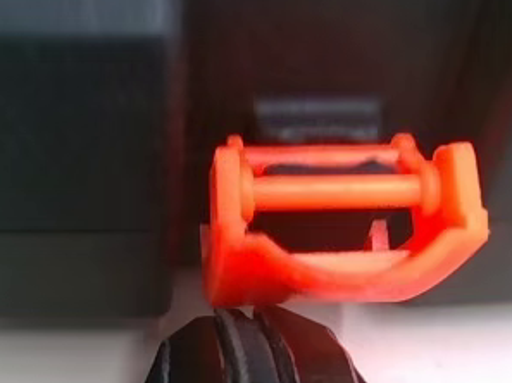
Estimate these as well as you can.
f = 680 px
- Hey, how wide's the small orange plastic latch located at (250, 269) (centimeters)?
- About 1.7 centimeters
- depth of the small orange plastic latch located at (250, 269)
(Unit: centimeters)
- About 7.1 centimeters
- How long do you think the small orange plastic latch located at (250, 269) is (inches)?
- About 1.1 inches
